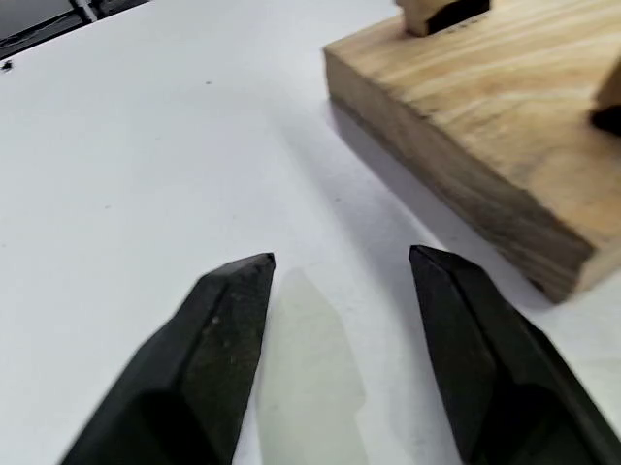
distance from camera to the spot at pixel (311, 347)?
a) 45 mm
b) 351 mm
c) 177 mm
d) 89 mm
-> d)
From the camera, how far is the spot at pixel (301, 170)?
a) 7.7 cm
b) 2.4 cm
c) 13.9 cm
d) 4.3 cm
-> c)
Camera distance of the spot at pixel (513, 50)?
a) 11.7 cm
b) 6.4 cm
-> a)
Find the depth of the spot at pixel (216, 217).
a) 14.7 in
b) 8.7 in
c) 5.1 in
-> c)
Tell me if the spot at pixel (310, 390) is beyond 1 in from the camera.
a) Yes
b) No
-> a)
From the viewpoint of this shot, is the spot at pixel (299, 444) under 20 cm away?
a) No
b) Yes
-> b)
